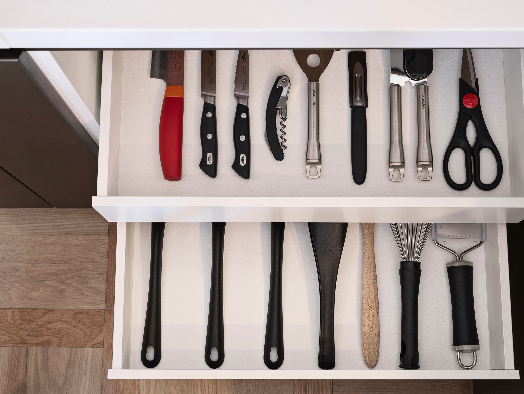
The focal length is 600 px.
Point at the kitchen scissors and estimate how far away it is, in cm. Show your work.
Pixel: (481, 130)
Edges: (465, 49), (480, 189)
Size in the image = √((480 − 465)² + (189 − 49)²) = 141 px
True size ≈ 19.5 cm
Depth = focal length × true size / size in the image = 600 × 19.5 / 141 = 83.0 cm
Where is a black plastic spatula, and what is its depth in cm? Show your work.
Pixel: (327, 283)
Edges: (327, 369), (328, 223)
Size in the image = √((328 − 327)² + (369 − 223)²) = 146 px
True size ≈ 21.0 cm
Depth = focal length × true size / size in the image = 600 × 21.0 / 146 = 86.3 cm
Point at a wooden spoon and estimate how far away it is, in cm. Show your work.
Pixel: (369, 299)
Edges: (368, 223), (370, 367)
Size in the image = √((370 − 368)² + (367 − 223)²) = 144 px
True size ≈ 21.0 cm
Depth = focal length × true size / size in the image = 600 × 21.0 / 144 = 87.5 cm
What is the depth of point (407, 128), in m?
0.839
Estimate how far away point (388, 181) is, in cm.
81.8
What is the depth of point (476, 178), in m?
0.812
